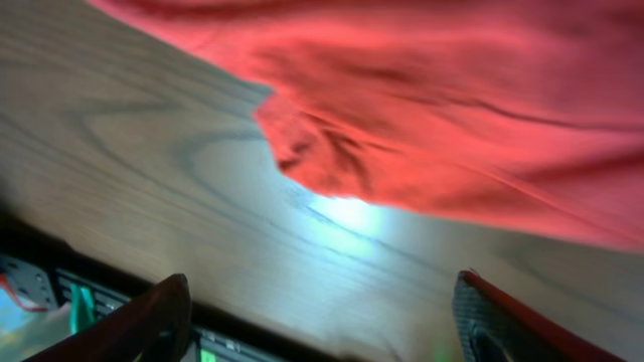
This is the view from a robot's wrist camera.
gap fingertips the garment @ x=453, y=111 ... 12.6 cm
